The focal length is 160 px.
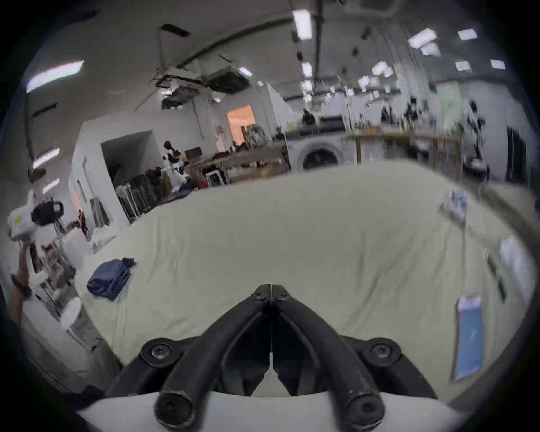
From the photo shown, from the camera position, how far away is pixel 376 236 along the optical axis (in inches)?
13.47

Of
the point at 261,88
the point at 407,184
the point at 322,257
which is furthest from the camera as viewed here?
the point at 261,88

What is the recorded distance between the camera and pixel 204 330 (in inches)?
9.11

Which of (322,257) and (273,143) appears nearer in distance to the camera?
(322,257)

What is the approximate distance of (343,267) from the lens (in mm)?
300

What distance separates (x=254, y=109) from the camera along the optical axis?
5.413 meters

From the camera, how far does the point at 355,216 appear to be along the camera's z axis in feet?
1.439

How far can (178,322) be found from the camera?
0.249 meters

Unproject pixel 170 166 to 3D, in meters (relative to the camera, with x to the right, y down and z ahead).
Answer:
(-2.492, -1.245, 3.381)

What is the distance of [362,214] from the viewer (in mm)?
436

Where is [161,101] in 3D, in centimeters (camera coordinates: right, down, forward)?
(-409.4, -429.2, 402.7)

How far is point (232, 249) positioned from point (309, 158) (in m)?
1.310

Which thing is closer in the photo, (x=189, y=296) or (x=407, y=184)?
(x=189, y=296)

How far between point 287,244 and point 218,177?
10.751 ft

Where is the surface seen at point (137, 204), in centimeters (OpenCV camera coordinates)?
(-400.4, -34.7, 374.2)

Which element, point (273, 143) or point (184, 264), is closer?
point (184, 264)

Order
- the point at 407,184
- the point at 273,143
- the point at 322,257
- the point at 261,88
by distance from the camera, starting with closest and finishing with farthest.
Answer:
the point at 322,257 → the point at 407,184 → the point at 273,143 → the point at 261,88

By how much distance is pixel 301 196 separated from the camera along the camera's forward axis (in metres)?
0.663

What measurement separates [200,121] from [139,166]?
9.646 ft

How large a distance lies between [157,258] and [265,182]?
2.443 feet

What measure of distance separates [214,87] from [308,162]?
5197 mm

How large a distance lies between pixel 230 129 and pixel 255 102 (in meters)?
1.557

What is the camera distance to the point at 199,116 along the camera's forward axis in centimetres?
518.2
